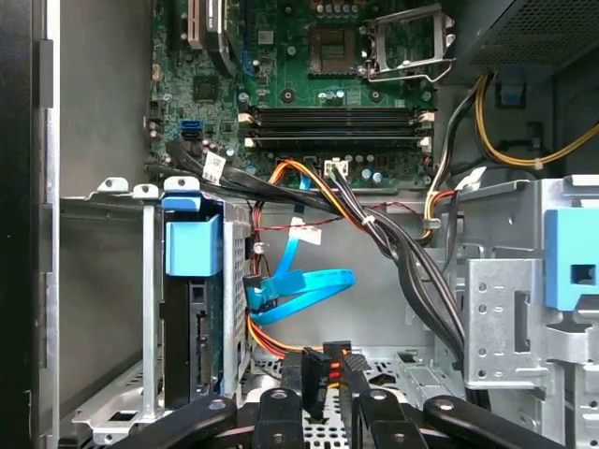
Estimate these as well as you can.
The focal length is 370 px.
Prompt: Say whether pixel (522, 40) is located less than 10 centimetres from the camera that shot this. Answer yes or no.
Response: no

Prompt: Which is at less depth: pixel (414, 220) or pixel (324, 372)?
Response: Pixel (324, 372) is nearer the lens.

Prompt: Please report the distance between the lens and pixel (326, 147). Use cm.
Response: It's about 30.5 centimetres away.

